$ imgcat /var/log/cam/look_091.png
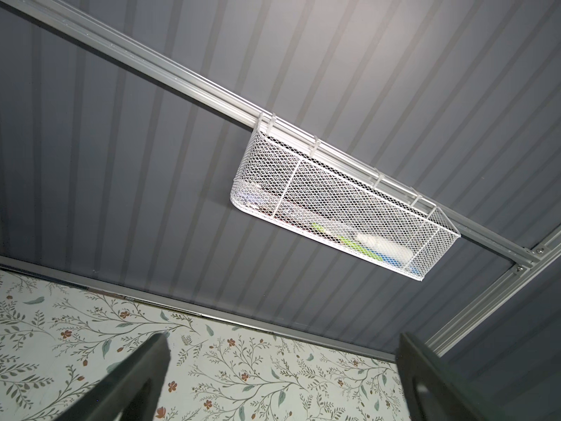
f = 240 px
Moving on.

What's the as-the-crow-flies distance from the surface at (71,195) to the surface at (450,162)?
29.5 inches
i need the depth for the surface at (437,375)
2.8 inches
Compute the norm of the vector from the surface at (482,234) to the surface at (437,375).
25.2 inches
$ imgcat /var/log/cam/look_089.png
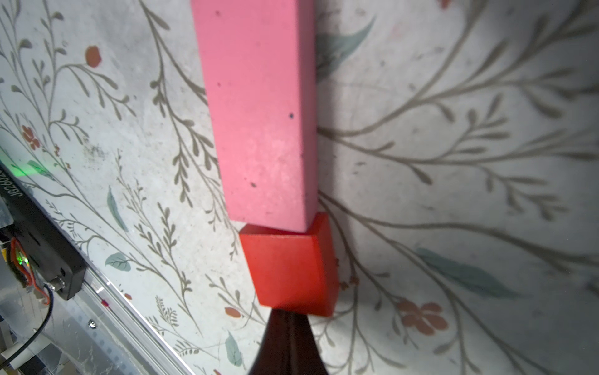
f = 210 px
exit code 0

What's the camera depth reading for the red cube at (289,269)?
2.8 inches
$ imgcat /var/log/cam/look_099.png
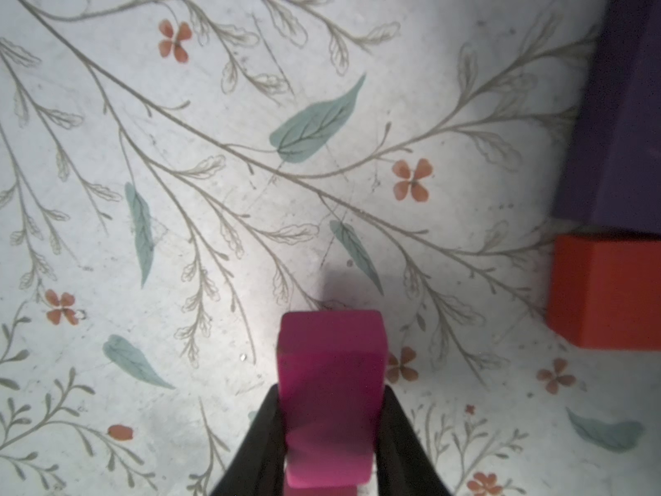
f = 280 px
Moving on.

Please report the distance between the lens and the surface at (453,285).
3.7 inches
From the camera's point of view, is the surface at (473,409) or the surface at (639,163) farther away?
the surface at (473,409)
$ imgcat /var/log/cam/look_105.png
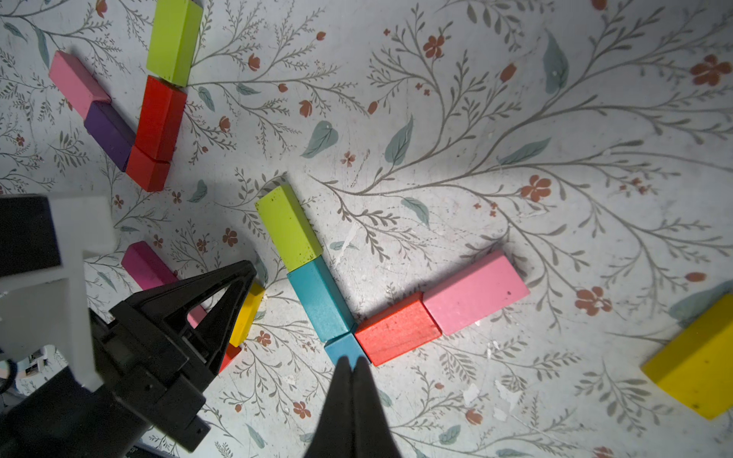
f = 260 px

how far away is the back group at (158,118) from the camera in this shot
8.7 inches
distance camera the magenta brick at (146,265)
10.1 inches
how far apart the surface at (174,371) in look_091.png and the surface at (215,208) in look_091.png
12.1 inches
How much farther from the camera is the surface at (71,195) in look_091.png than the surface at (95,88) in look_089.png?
14.0 inches
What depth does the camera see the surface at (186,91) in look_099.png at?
3.5 inches
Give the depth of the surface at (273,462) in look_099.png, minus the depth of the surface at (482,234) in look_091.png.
-18.7 inches
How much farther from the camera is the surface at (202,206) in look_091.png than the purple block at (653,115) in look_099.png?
16.5 inches
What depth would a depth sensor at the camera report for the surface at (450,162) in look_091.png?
18.8 inches
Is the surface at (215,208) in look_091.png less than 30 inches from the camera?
yes
